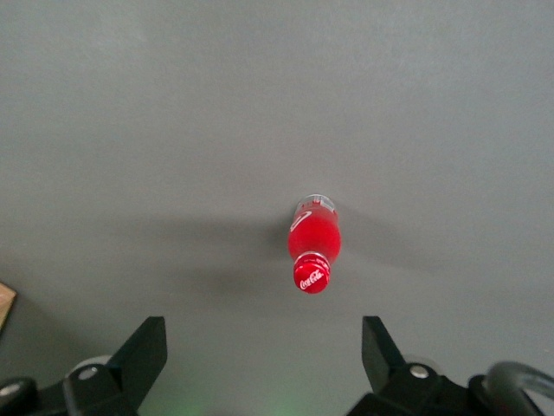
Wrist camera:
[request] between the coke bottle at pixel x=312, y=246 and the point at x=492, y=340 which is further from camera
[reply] The point at x=492, y=340 lies farther out.
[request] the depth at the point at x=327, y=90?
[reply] The depth is 0.383 meters.
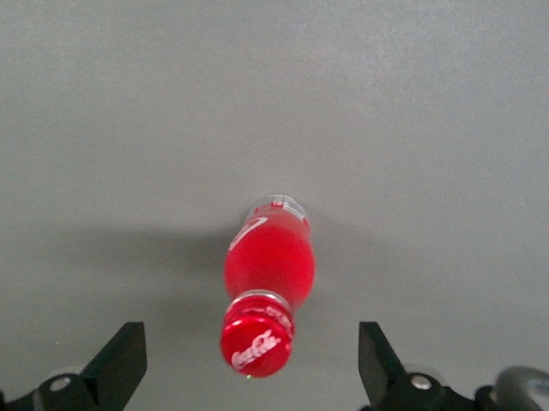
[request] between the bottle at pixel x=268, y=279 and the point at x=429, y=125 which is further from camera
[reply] The point at x=429, y=125 lies farther out.
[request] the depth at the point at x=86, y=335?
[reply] The depth is 0.336 meters.
